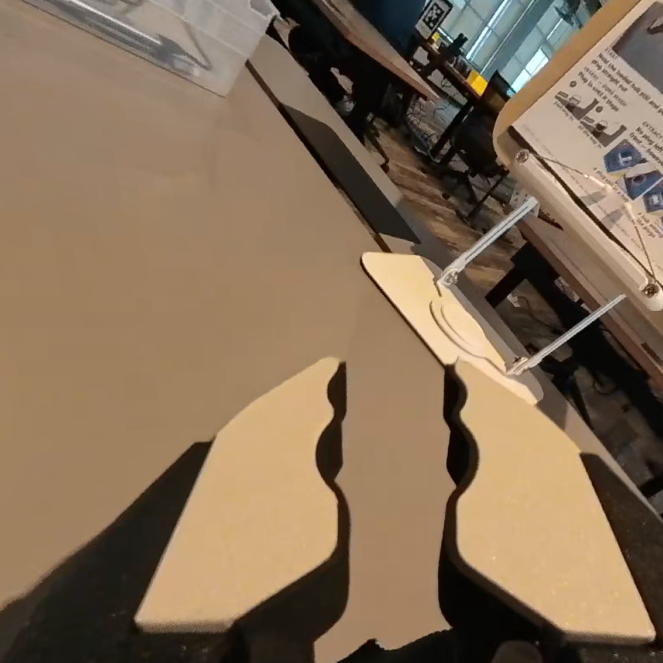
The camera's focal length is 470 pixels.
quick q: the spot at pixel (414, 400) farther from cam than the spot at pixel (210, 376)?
Yes
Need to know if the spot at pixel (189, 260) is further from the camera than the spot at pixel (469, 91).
No
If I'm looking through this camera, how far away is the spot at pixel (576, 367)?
It's roughly 2357 millimeters from the lens.
